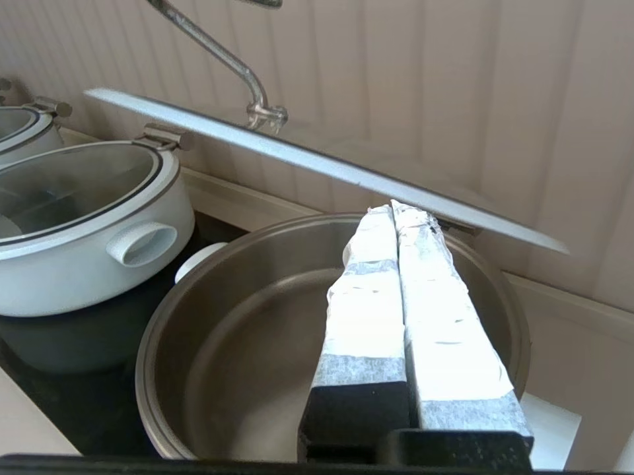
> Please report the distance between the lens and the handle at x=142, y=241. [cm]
The handle at x=142, y=241 sits about 54.9 cm away.
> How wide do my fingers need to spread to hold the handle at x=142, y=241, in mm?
I'd estimate 52 mm.
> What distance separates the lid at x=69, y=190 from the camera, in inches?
Roughly 26.9 in from the viewpoint.
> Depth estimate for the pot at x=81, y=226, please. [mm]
About 513 mm.
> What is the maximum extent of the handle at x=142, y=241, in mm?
It comes to about 86 mm.
